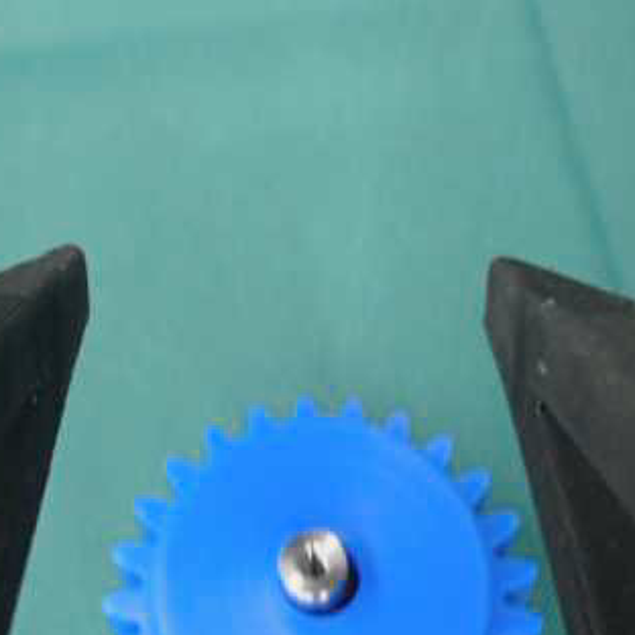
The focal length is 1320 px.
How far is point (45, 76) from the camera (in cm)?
34.4
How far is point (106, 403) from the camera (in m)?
0.295
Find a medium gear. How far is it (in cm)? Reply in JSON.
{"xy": [226, 568], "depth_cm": 22.8}
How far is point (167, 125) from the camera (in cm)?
33.4
